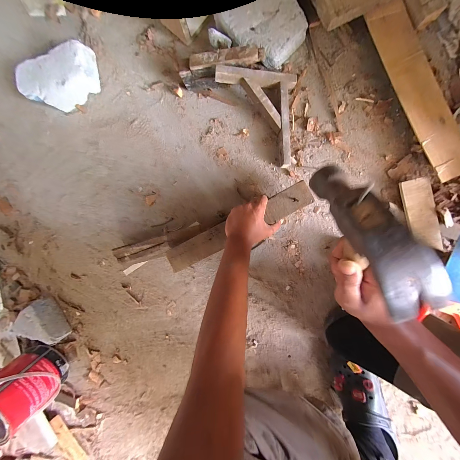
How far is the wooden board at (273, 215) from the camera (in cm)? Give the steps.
Opposite edges: (169, 263), (310, 190)
Real size ≈ 37.2 cm
Size in pixels = √((310 - 169)² + (263 - 190)²) = 159 px
Focal length ≈ 190 px
Depth = focal length · real size / size in pixels = 190 · 37.2 / 159 = 44.5 cm
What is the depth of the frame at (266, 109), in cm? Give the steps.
Opposite edges: (281, 72), (281, 168)
Real size ≈ 24.0 cm
Size in pixels = 168 - 72 = 96 px
Depth = focal length · real size / size in pixels = 190 · 24.0 / 96 = 47.5 cm
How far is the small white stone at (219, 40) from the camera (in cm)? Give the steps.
Opposite edges: (208, 30), (231, 46)
Real size ≈ 7.0 cm
Size in pixels = √((231 - 208)² + (46 - 30)²) = 28 px
Depth = focal length · real size / size in pixels = 190 · 7.0 / 28 = 47.5 cm
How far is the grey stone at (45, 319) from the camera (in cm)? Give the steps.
Opposite edges: (16, 336), (58, 304)
Real size ≈ 15.9 cm
Size in pixels = √((58 - 16)² + (336 - 304)²) = 53 px
Depth = focal length · real size / size in pixels = 190 · 15.9 / 53 = 57.0 cm
